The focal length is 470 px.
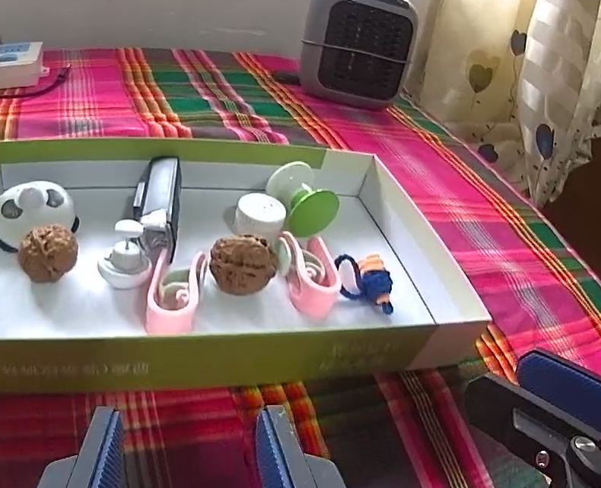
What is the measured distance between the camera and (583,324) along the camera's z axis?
1.005 ft

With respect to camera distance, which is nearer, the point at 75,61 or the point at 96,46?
the point at 75,61

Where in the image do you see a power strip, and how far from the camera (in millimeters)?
(11,74), 353 millimeters

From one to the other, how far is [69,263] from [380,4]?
1.304 ft

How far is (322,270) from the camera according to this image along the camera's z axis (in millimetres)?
241

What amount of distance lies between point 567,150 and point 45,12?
38.45 inches

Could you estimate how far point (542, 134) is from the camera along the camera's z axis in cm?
59.6

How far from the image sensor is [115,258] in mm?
198

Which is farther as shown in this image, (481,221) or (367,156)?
(481,221)

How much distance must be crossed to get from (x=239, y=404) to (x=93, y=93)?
0.32 metres

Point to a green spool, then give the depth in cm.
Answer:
(302, 198), 26.0 cm

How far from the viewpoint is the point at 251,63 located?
539 mm

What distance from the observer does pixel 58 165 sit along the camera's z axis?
0.797 ft

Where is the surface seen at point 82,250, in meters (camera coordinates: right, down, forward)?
(-0.109, 0.002, 0.219)

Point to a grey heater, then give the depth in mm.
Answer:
[357, 39], 450 mm

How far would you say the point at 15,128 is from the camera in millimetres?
295

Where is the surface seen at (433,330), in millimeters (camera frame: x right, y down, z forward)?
(60, 36, 201)

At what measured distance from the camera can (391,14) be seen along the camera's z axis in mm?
438

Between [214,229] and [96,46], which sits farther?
[96,46]

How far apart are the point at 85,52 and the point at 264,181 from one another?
33.1cm
